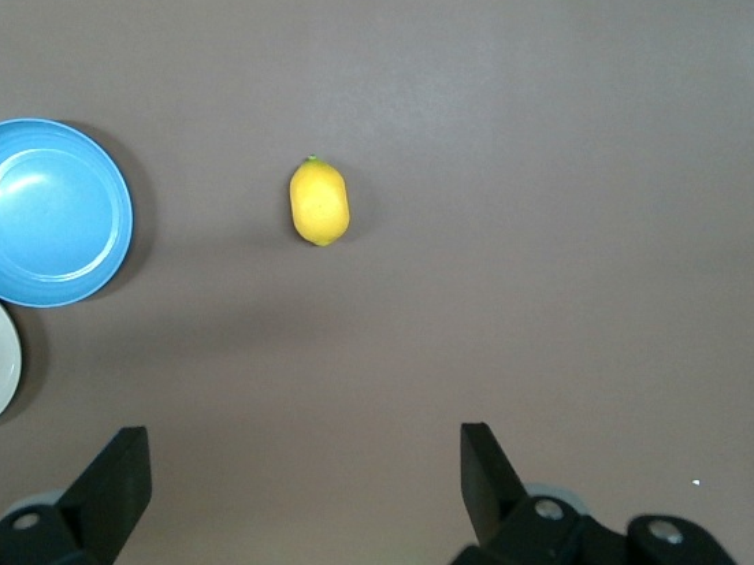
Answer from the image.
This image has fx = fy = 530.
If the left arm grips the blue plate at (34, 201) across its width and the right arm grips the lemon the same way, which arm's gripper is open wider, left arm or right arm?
Left arm.

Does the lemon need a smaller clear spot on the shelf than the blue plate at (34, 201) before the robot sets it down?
Yes.

